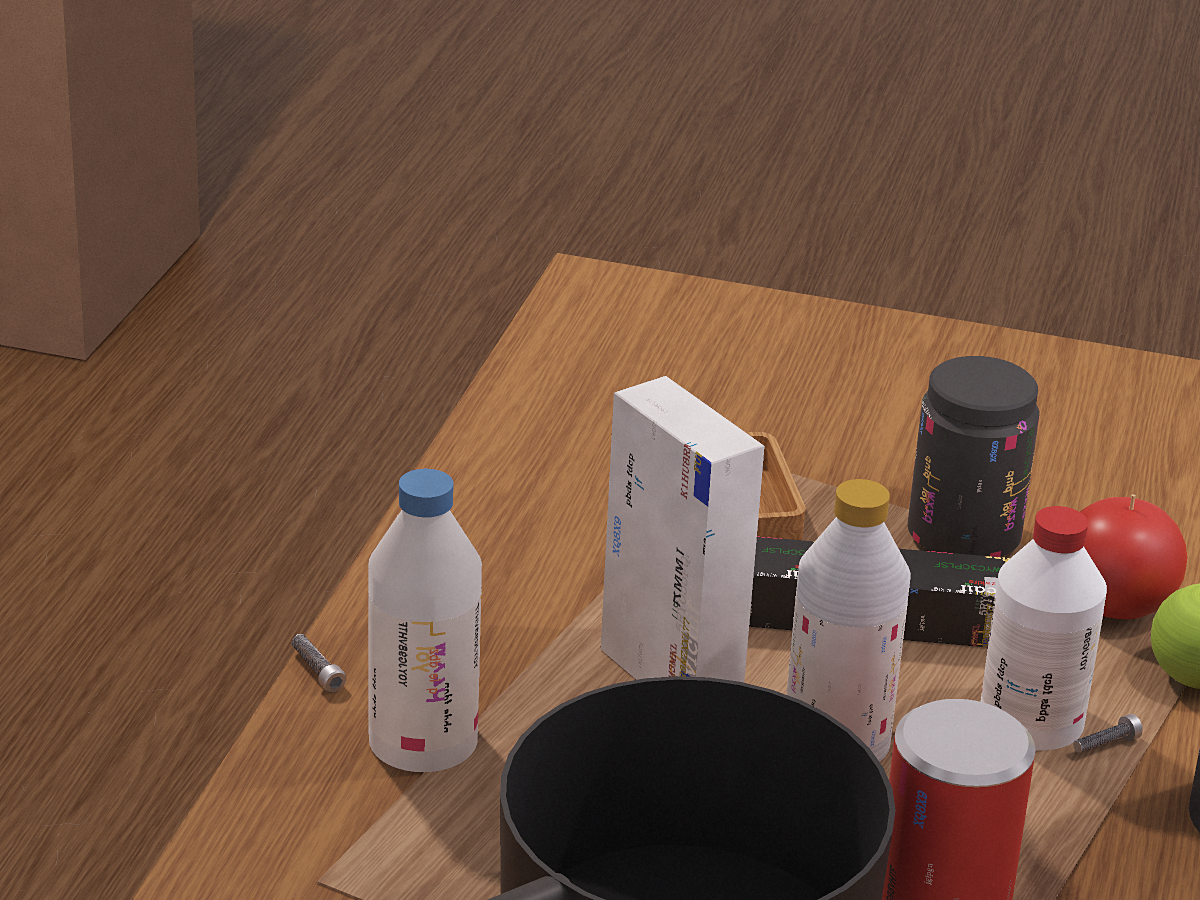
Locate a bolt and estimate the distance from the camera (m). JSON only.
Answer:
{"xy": [320, 665], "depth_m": 1.657}

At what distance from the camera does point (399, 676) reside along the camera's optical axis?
1.557m

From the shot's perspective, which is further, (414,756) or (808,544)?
(808,544)

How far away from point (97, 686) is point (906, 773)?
166.4 centimetres

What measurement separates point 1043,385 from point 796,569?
0.377 metres

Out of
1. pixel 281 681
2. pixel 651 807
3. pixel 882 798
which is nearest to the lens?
pixel 882 798

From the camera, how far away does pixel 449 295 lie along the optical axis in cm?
374.4

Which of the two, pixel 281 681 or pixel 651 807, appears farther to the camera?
pixel 281 681

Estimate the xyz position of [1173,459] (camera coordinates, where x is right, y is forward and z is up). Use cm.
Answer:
(40.0, 192.7, -0.7)

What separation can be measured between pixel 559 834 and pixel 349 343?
2172 millimetres

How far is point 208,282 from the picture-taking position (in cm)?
374.7

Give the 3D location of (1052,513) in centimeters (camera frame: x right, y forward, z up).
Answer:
(26.0, 159.1, -3.7)

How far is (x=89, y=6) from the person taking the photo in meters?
3.366

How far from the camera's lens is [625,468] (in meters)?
1.617

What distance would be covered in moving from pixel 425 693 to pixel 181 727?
1392 mm

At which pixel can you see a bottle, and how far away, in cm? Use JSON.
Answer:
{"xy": [424, 632], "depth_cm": 153.8}

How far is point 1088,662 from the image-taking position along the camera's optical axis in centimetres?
161.1

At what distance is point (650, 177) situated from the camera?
13.404 feet

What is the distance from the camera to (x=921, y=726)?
1.463 meters
